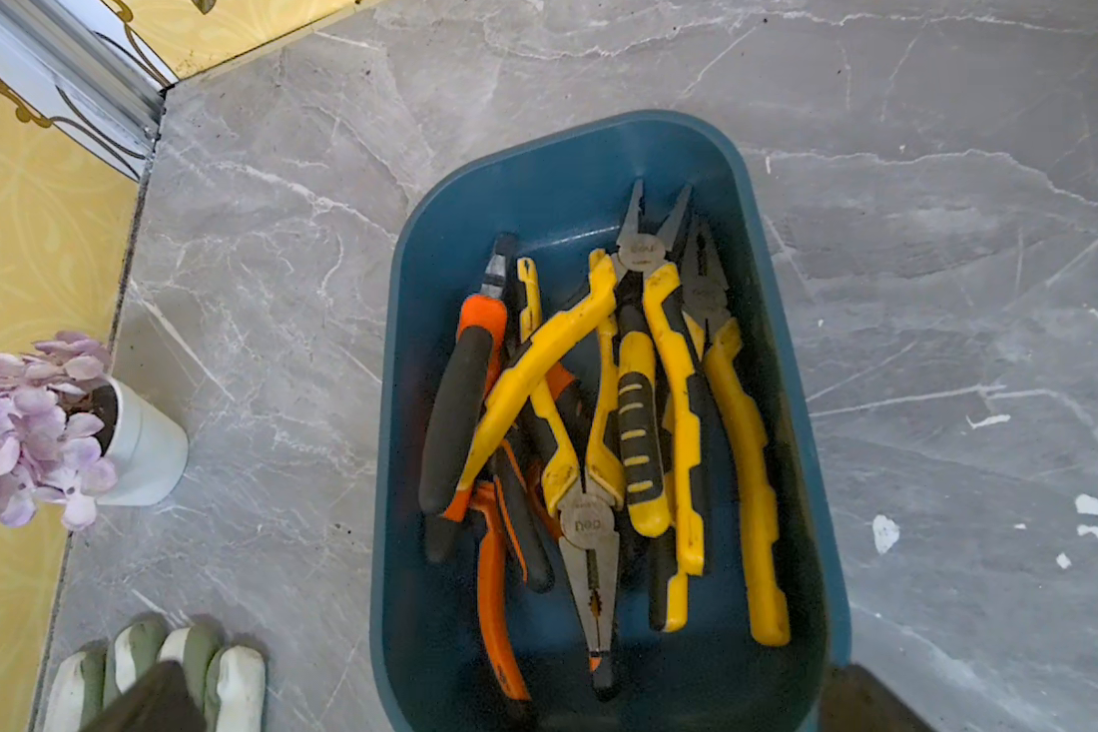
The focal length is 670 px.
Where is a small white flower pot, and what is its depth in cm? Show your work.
Pixel: (152, 442)
Edges: (138, 505), (151, 403)
Span in pixels = √((151 - 138)² + (505 - 403)²) = 103 px
True span ≈ 5.7 cm
Depth = focal length · true span / span in pixels = 670 · 5.7 / 103 = 37.1 cm
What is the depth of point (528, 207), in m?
0.347
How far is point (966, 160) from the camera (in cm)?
30.0
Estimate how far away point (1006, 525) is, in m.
0.243
